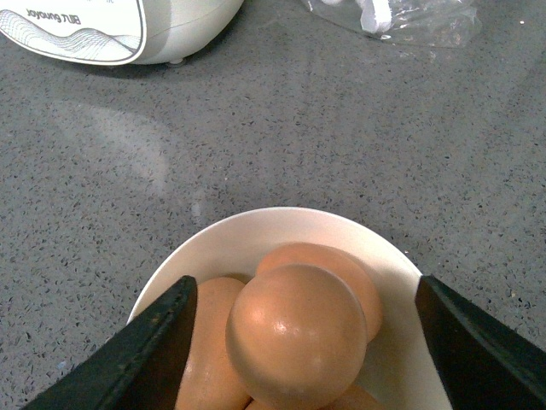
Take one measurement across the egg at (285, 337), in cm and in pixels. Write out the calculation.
Physical size ≈ 4.0 cm
Edges: (226, 337), (366, 337)
Apparent size = 366 - 226 = 140 px
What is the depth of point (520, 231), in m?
0.197
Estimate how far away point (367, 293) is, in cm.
13.5
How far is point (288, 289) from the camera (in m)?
0.091
